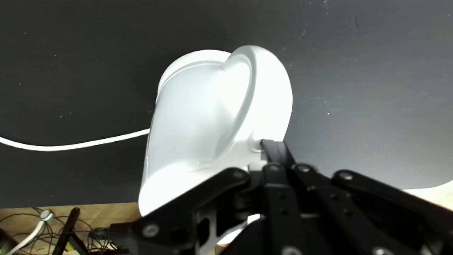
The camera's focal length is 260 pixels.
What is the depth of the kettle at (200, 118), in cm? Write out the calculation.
True size ≈ 13.2 cm
Edge pixels: (147, 142), (289, 79)
Size in the image = √((289 − 147)² + (142 − 79)²) = 155 px
Distance from the camera = focal length × true size ÷ size in the image = 260 × 13.2 ÷ 155 = 22.1 cm
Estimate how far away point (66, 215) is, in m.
1.78
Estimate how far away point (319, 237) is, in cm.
8.6
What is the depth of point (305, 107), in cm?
38.1
